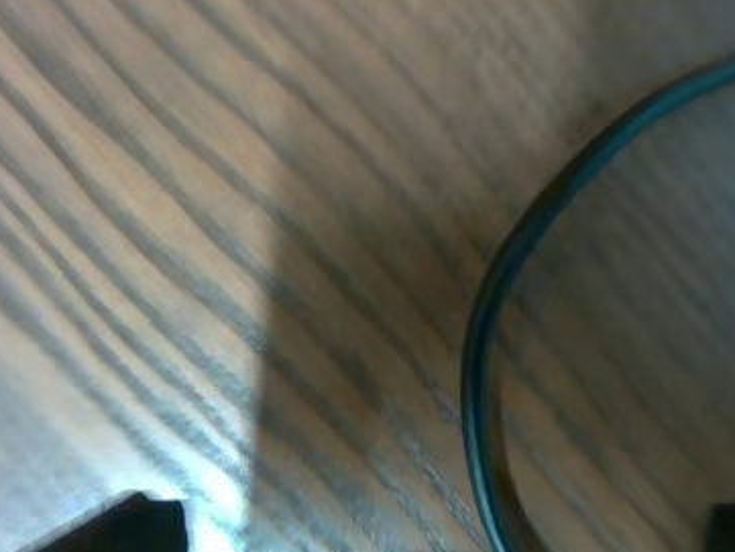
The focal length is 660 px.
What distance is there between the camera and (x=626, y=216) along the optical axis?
126 millimetres

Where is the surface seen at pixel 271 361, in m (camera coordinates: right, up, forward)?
(-0.018, -0.016, 0.130)

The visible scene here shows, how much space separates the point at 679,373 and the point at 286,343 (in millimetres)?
77

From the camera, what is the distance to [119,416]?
13.1 centimetres

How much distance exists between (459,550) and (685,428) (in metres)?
0.05

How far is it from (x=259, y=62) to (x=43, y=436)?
82 millimetres

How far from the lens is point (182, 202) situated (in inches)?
5.17

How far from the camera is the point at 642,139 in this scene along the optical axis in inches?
4.97

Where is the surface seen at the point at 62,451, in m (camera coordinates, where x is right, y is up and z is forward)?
(-0.057, -0.033, 0.132)

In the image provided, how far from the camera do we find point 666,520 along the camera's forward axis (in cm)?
12.4

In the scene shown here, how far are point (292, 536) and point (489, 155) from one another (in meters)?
0.08

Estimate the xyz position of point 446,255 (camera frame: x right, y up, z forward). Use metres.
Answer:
(0.016, 0.004, 0.128)

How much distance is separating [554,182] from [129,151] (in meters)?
0.08

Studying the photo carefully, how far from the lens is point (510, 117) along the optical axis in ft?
0.42

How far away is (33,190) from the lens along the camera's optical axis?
13.3 centimetres

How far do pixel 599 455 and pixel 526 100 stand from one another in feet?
0.23

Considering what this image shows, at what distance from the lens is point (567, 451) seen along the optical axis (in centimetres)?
12.5

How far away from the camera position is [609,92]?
12.7cm
